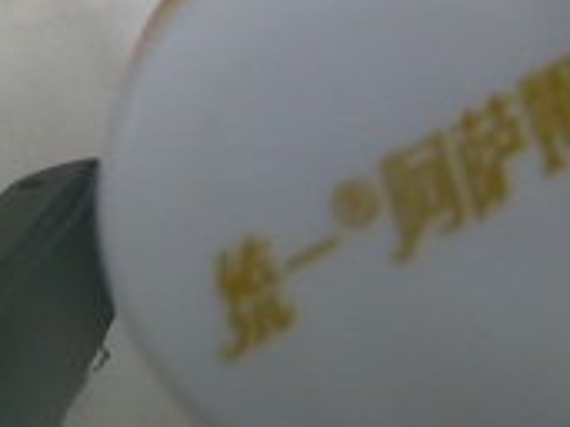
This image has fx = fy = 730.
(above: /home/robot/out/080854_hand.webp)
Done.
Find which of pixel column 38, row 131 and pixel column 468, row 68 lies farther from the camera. Pixel column 38, row 131.
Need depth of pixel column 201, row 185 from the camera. 6.9 cm.
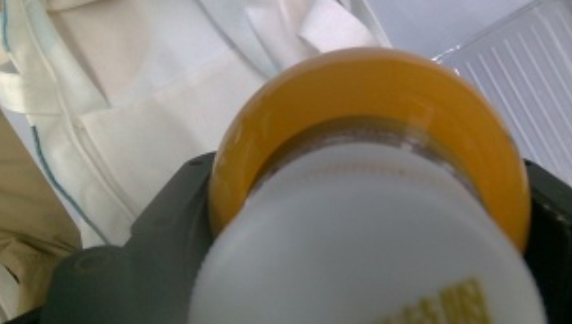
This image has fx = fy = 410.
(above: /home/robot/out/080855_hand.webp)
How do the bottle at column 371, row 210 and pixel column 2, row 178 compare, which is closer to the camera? The bottle at column 371, row 210.
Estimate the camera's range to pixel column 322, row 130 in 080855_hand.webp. 7.9 cm.
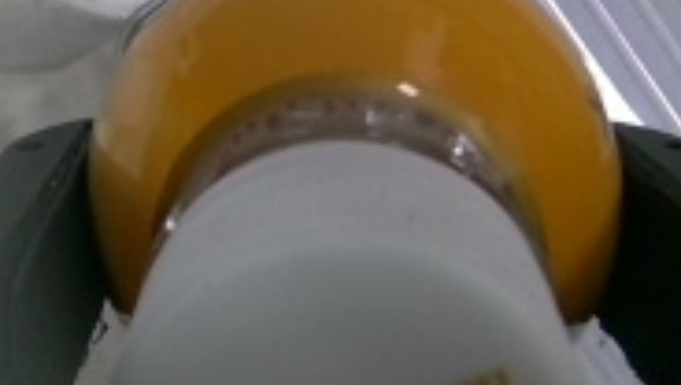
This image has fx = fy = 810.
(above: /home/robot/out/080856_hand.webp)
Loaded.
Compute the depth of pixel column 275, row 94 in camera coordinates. 7.5 cm.
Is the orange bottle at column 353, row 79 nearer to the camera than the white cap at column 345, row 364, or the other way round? The white cap.
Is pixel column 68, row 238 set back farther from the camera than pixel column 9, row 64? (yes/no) No.
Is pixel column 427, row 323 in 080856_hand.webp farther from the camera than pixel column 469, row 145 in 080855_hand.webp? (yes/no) No.
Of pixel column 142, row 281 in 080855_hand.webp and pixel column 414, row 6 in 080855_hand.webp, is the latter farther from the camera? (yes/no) Yes.
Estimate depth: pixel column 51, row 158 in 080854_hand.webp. 20.0 cm.
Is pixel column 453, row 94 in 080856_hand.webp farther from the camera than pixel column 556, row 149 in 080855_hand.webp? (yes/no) No.
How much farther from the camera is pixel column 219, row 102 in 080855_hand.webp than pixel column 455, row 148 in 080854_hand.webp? 25.7 cm.
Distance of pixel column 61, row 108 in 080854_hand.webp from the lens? 20.1 cm.
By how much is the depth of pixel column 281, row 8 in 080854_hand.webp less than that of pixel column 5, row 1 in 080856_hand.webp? 4.5 cm.
